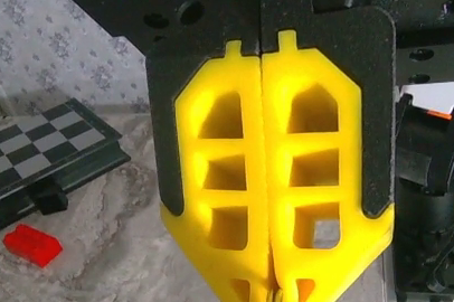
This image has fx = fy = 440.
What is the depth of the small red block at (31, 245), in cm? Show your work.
Physical size ≈ 3.5 cm
Edge pixels: (25, 258), (39, 230)
Apparent size = √((39 - 25)² + (258 - 230)²) = 31 px
Distance from the camera = focal length × physical size / apparent size = 440 × 3.5 / 31 = 49.7 cm
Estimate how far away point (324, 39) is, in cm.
8.5
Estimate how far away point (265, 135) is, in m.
0.091
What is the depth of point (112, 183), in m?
0.600
